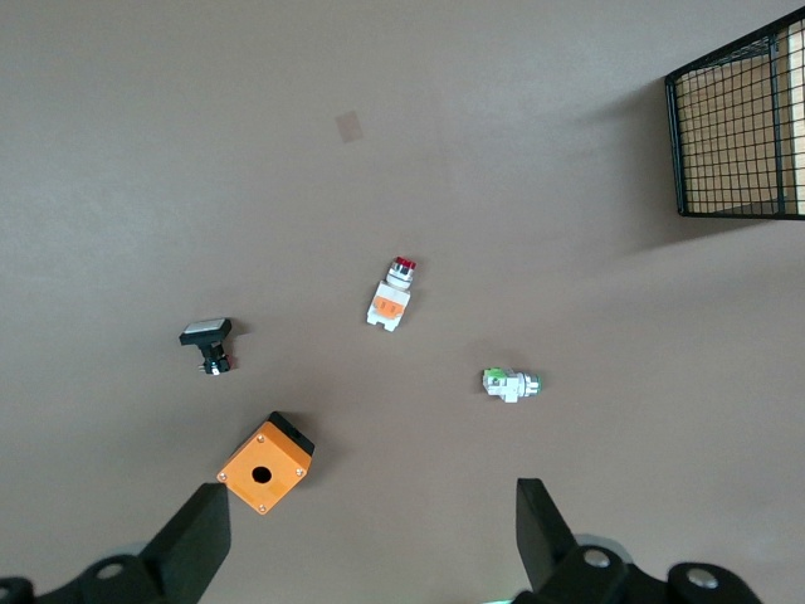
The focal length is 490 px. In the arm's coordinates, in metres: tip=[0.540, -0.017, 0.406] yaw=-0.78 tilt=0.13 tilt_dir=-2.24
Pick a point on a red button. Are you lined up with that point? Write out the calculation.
Red button: pixel (393, 292)
Spot straight below the gripper: (392, 288)
Offset right in the image: about 0.001 m
Offset up in the image: about -0.005 m
Image right, in the arm's axes = (cos(yaw), sin(yaw)) = (cos(-0.78), sin(-0.78)) = (0.711, -0.703)
Image up, in the arm's axes = (-sin(yaw), cos(yaw)) = (0.703, 0.711)
Move = offset right * image right + offset up * image up = 0.001 * (0.711, -0.703) + (-0.005) * (0.703, 0.711) = (-0.003, -0.004) m
Goal = tip + move = (0.540, -0.017) + (-0.003, -0.004) = (0.537, -0.021) m
Length of the move = sqrt((-0.003)^2 + (-0.004)^2) = 0.005 m
Lined up (within 0.02 m)? 0.005 < 0.02, so yes
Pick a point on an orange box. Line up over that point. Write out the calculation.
Orange box: pixel (264, 464)
Spot straight below the gripper: (392, 288)
Offset right in the image: about -0.149 m
Offset up in the image: about -0.191 m
Image right, in the arm's axes = (cos(yaw), sin(yaw)) = (cos(-0.78), sin(-0.78)) = (0.711, -0.703)
Image up, in the arm's axes = (-sin(yaw), cos(yaw)) = (0.703, 0.711)
Move = offset right * image right + offset up * image up = -0.149 * (0.711, -0.703) + (-0.191) * (0.703, 0.711) = (-0.240, -0.031) m
Goal = tip + move = (0.540, -0.017) + (-0.240, -0.031) = (0.300, -0.048) m
Length of the move = sqrt((-0.240)^2 + (-0.031)^2) = 0.242 m
Lined up before moving (within 0.02 m)? 0.242 >= 0.02, so no
